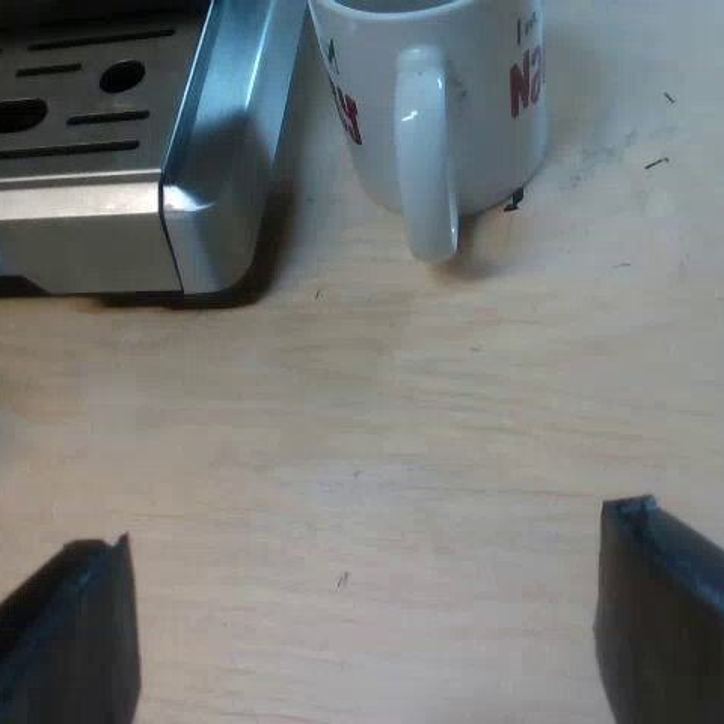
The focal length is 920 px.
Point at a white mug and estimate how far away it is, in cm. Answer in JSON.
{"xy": [450, 76], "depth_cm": 30.6}
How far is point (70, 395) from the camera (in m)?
0.359
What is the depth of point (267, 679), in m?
0.284
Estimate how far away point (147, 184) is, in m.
0.330
